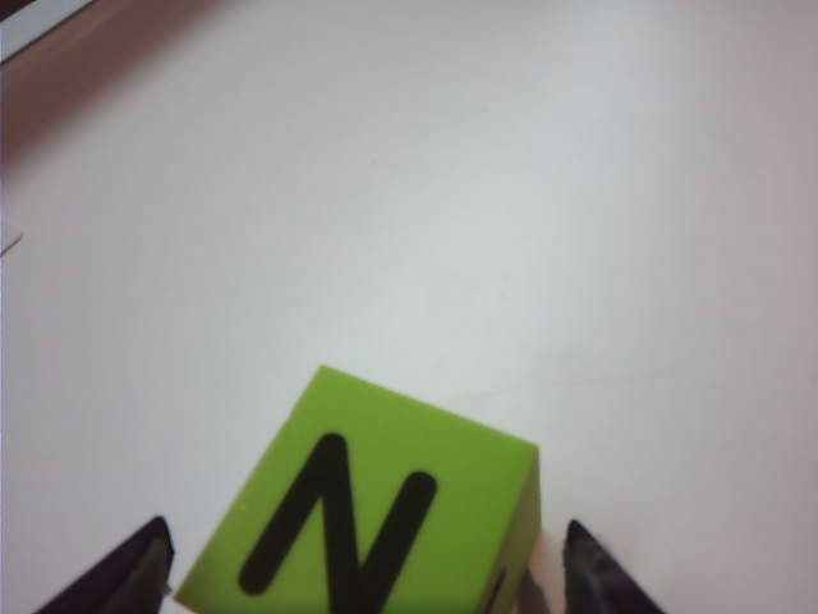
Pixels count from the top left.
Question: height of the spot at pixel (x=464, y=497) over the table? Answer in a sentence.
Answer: Its height is 5.0 centimeters.

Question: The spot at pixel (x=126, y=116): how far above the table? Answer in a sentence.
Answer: It's 0.0 centimeters up.

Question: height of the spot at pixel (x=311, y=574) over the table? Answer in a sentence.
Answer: Its height is 5.0 centimeters.

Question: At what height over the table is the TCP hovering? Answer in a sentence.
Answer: The tips are 5.5 centimeters up.

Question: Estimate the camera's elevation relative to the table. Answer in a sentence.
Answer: It's 15.1 centimeters up.

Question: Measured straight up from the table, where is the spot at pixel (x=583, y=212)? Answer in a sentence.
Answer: It's 0.0 centimeters up.

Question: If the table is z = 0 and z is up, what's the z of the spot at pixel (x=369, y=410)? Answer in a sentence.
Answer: It's 5.0 centimeters up.

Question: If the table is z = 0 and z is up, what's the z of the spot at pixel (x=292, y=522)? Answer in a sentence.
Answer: It's 5.0 centimeters up.

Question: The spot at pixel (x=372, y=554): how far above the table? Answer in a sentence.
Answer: Its height is 5.0 centimeters.

